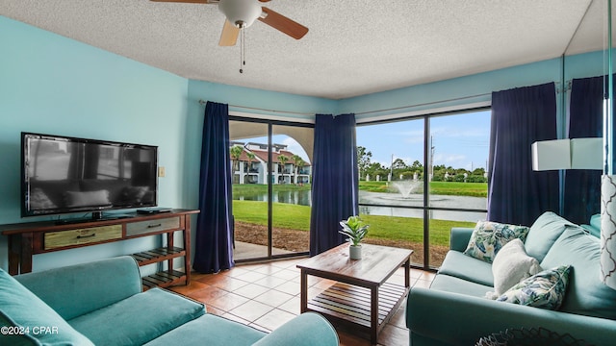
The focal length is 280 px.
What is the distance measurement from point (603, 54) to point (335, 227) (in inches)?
129

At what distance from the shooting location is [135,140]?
303cm

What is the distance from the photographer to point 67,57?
252 cm

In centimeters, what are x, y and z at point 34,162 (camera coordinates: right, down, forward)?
(-212, -8, 214)

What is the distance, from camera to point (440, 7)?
203 cm

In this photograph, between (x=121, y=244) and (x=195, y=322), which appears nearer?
(x=195, y=322)

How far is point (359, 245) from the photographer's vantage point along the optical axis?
262cm

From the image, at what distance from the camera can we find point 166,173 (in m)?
3.34

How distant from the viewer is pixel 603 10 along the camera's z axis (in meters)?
1.92

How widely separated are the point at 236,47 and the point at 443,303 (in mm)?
2653

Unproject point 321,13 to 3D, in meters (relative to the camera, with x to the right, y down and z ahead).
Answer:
(0.11, -1.22, 2.11)

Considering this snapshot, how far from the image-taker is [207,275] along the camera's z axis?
342 cm

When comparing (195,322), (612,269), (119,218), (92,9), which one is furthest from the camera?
(119,218)

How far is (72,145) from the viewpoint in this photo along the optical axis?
2369 millimetres

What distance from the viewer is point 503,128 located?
301 centimetres

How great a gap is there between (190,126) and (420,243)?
4.05m

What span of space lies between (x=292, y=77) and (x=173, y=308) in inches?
110

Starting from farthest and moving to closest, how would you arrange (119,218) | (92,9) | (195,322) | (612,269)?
1. (119,218)
2. (92,9)
3. (195,322)
4. (612,269)

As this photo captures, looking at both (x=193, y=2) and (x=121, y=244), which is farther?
(x=121, y=244)

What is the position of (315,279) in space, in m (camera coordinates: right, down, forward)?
(0.09, 1.27, 3.29)

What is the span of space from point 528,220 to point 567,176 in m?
0.55

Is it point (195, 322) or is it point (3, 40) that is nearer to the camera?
point (195, 322)

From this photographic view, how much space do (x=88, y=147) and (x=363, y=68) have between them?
113 inches
